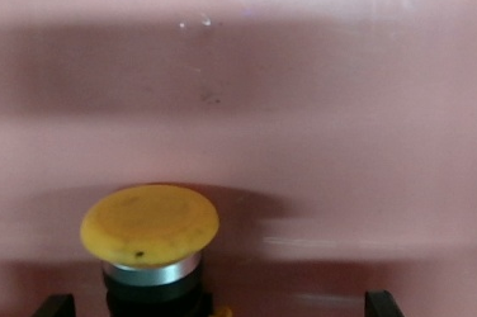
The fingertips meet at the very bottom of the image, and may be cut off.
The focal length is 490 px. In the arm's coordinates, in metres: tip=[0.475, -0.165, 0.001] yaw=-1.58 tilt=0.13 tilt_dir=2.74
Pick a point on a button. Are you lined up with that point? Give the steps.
Button: at (150, 311)
Spot straight below the gripper: (222, 307)
Error right in the image ≈ -0.018 m
Error up in the image ≈ 0.011 m
Image right, in the arm's axes = (cos(yaw), sin(yaw)) = (cos(-1.58), sin(-1.58)) = (-0.009, -1.000)
Image up, in the arm's axes = (-sin(yaw), cos(yaw)) = (1.000, -0.009)
Move = error right × image right + error up × image up = -0.018 × (-0.009, -1.000) + 0.011 × (1.000, -0.009) = (0.011, 0.018) m
Goal = tip + move = (0.475, -0.165) + (0.011, 0.018) = (0.486, -0.147) m
Distance to move = √(0.011² + 0.018²) = 0.021 m
Lined up (within 0.02 m)? 0.021 ≥ 0.02, so no
